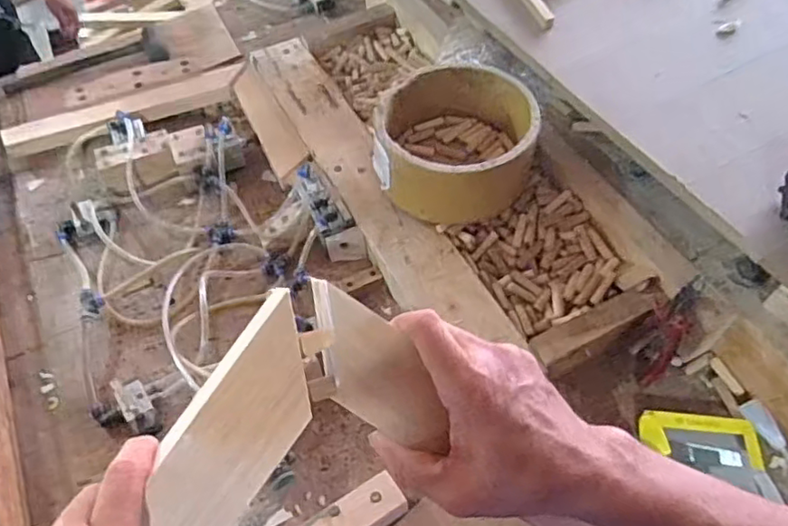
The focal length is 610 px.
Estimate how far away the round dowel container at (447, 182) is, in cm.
86.7
